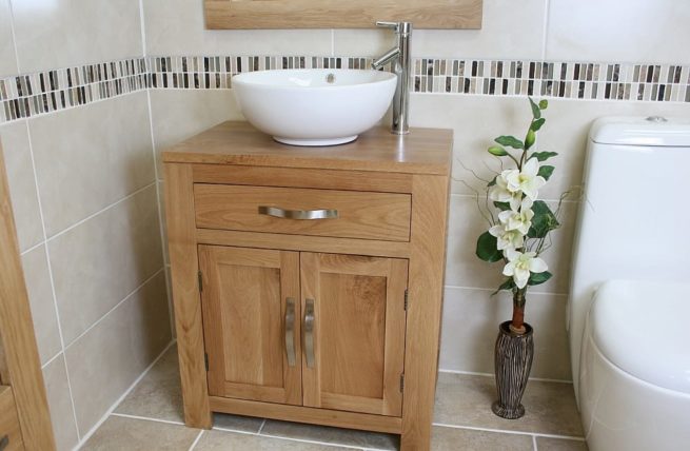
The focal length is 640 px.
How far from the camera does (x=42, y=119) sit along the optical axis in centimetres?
146

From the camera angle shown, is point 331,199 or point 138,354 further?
point 138,354

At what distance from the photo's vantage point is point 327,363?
158 cm

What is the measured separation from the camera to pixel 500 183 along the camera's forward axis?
155cm

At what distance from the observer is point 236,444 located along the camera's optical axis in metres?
1.67

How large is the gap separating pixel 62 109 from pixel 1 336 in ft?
2.09

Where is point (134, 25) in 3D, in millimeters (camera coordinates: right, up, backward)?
(-597, 566, -1817)

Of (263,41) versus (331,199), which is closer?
(331,199)

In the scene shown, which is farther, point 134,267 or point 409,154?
point 134,267

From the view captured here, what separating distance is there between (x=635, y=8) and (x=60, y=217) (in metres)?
1.51

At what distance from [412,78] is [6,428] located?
126cm

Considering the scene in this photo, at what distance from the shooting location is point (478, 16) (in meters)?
1.65

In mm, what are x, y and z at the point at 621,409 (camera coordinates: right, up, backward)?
(552, -368, -1283)

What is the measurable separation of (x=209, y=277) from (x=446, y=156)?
0.64m

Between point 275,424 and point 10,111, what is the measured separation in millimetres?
1016

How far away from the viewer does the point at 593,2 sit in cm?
161

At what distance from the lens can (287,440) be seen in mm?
1679

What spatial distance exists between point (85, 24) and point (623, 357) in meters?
1.46

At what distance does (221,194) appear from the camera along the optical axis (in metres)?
1.48

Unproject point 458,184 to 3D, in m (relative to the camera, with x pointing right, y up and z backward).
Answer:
(0.32, 0.11, -1.82)

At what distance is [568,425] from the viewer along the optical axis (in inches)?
68.6
